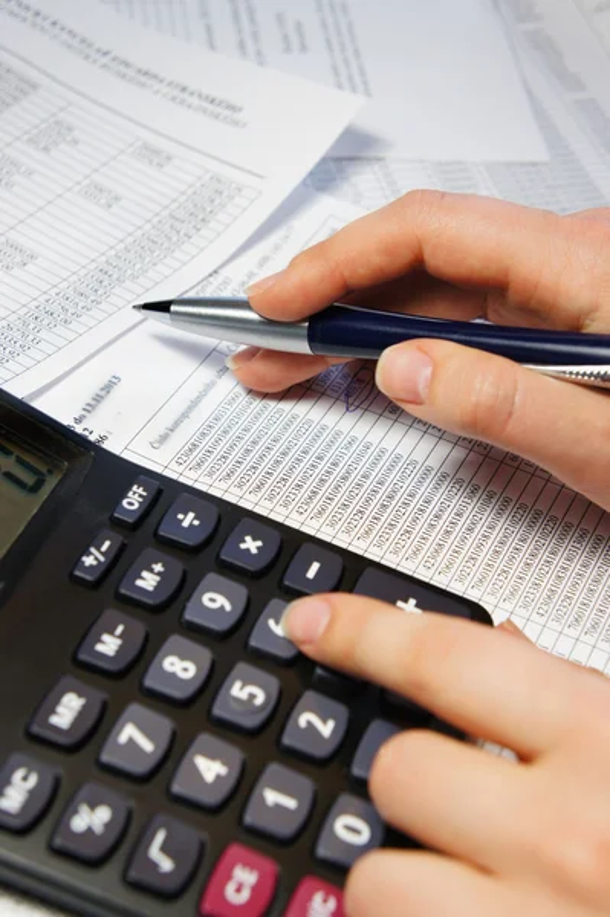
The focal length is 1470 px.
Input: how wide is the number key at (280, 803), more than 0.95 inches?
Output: No
